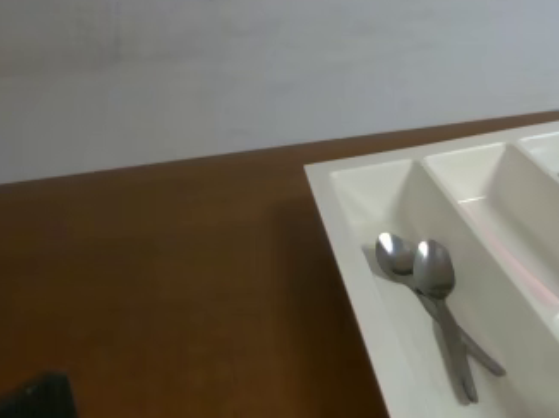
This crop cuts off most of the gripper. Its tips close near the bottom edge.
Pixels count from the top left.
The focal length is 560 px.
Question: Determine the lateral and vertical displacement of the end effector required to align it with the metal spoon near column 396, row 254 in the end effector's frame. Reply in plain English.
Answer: In the gripper's own frame, pointing the fingers straight at the metal spoon near column 396, row 254 calls for a shift of 3.9 cm right and 13.7 cm down.

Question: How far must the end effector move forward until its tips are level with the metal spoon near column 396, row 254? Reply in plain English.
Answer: Moving straight along its axis, the tool tip reaches the level of the metal spoon near column 396, row 254 after 27.0 cm.

